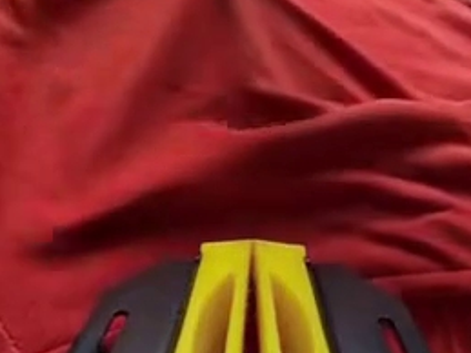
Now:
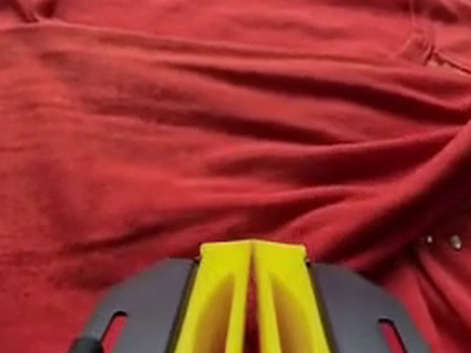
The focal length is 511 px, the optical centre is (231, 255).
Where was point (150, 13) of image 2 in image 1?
out of view
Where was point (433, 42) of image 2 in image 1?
out of view
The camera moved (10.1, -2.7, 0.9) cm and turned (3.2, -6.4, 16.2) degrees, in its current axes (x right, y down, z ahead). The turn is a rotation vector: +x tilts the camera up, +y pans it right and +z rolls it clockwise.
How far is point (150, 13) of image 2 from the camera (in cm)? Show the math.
Match in image 1: out of view, so can't triangulate
Depth: about 34.2 cm
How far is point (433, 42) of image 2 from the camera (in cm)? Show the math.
Match in image 1: out of view, so can't triangulate
Depth: about 38.8 cm
